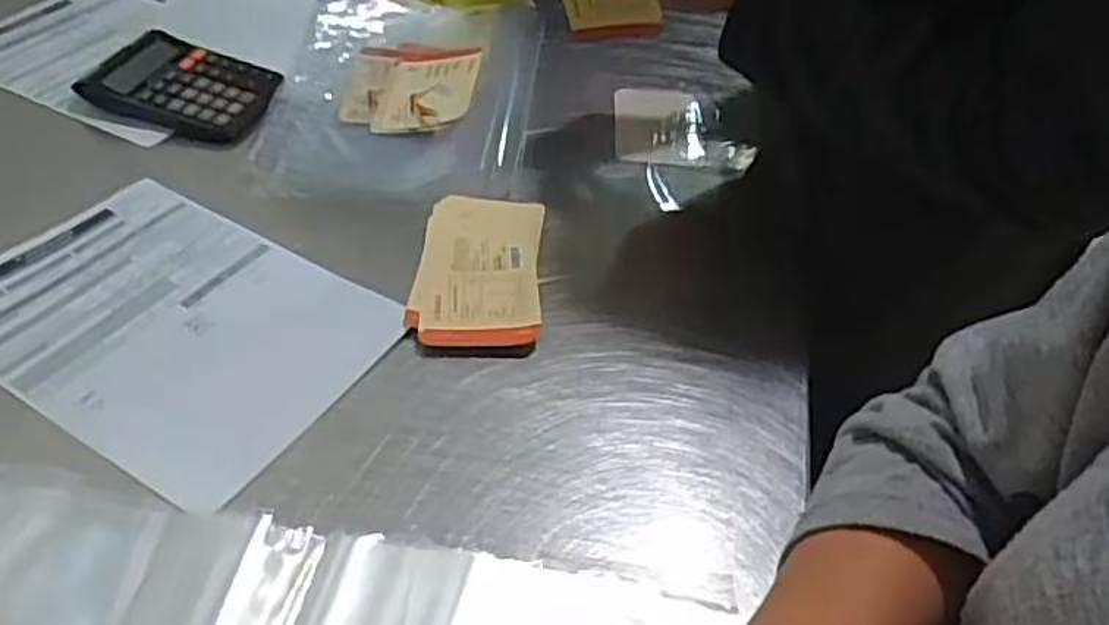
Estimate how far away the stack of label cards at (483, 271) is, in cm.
69.9
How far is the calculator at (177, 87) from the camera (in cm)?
84.5
